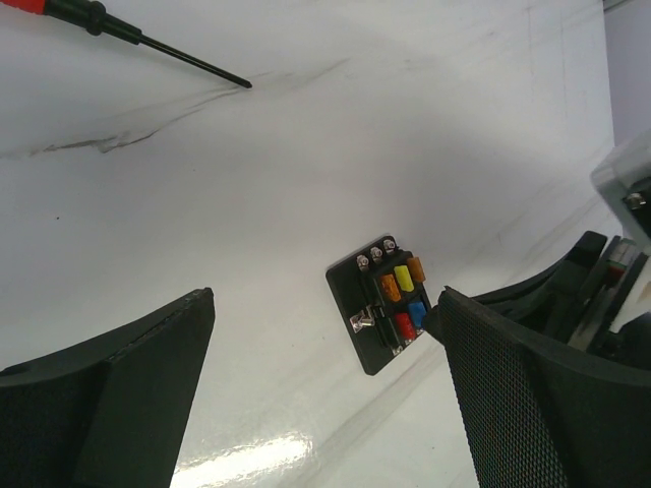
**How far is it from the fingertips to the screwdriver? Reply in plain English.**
The distance from the fingertips to the screwdriver is 177 millimeters.

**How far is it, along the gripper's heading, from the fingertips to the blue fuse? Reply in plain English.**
To be level with the blue fuse, the gripper must still advance 63 millimeters.

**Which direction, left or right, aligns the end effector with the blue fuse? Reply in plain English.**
In the photo, the blue fuse is found to the right of the gripper.

